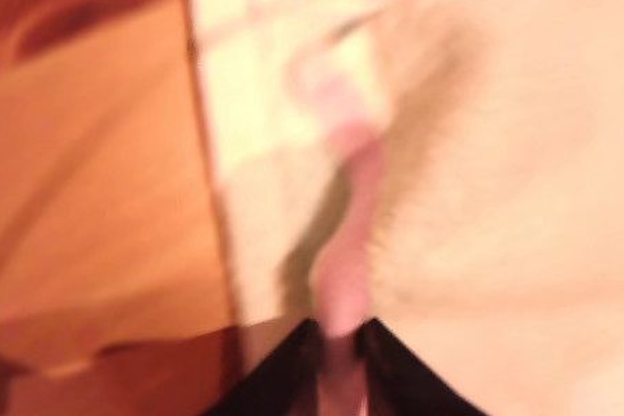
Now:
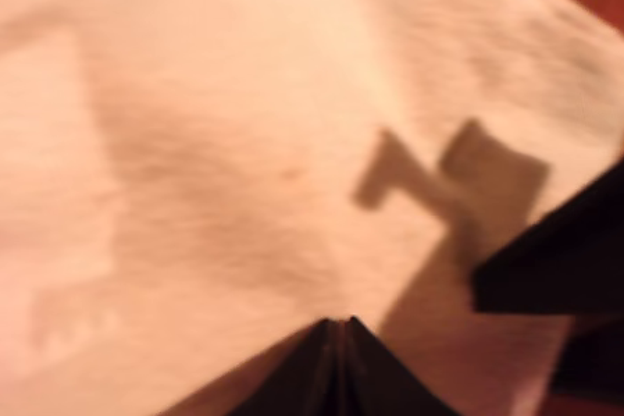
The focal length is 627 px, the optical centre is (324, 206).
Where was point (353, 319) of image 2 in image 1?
on the gripper
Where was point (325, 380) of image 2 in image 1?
on the gripper
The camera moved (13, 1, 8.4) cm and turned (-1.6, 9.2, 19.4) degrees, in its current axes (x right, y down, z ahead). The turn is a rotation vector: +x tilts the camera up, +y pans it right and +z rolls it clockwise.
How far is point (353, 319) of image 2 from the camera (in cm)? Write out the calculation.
In image 1: it moves with the camera, so can't triangulate
Estimated depth ≈ 12.8 cm
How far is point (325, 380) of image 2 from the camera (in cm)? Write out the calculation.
In image 1: it moves with the camera, so can't triangulate
Estimated depth ≈ 10.7 cm
